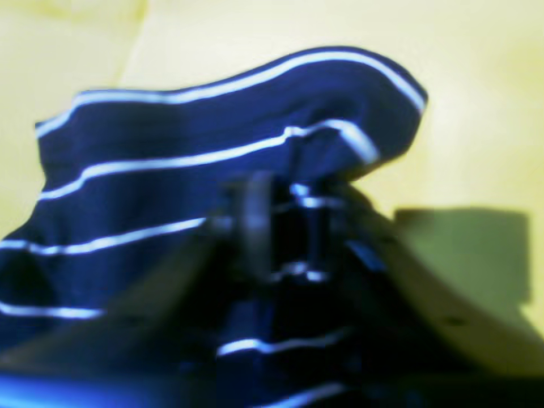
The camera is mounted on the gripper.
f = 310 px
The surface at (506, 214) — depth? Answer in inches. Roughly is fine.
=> 4 inches
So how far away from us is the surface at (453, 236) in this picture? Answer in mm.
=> 109 millimetres
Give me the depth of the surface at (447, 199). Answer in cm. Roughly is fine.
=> 11 centimetres
